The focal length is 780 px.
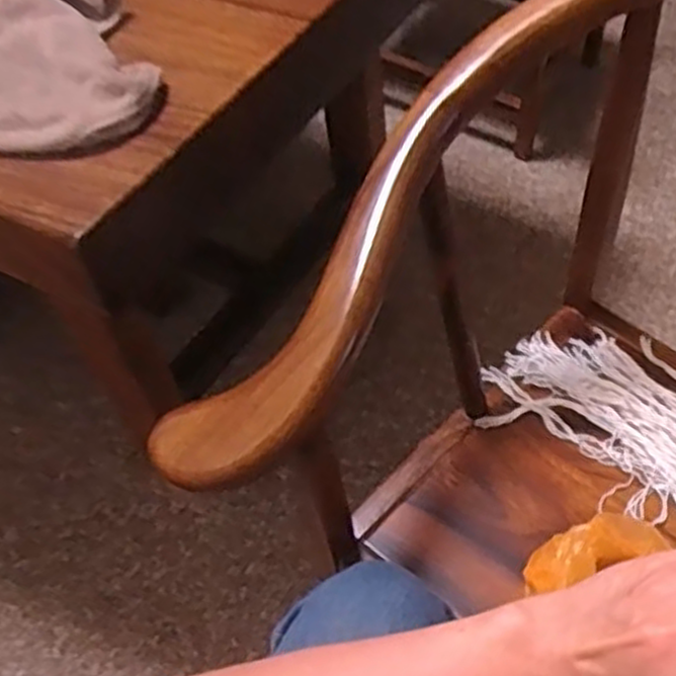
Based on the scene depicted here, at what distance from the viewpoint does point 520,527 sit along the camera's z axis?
711 mm

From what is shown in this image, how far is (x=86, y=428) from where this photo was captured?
4.785ft

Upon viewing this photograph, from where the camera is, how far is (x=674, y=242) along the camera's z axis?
1572mm

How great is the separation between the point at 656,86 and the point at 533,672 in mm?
1971

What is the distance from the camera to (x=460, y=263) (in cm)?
158.2

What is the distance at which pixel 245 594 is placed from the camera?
1.184 metres

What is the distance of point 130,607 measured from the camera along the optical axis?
120.7 centimetres

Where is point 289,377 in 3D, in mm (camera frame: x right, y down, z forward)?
(-27, 30, 528)

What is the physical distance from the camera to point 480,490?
74.2 cm

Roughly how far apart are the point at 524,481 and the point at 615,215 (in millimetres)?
275

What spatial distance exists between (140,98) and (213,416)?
20.4 cm

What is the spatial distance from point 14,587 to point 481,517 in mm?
876

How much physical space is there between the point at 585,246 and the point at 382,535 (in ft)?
1.167

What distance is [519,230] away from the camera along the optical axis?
5.277 feet

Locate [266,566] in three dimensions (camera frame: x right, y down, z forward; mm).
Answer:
(-106, 360, 1212)

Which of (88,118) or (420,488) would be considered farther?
(420,488)

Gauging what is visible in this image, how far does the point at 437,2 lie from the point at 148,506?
139.2cm

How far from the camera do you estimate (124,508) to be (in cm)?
134.2

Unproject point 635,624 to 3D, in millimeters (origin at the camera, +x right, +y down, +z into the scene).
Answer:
(113, 110, 269)
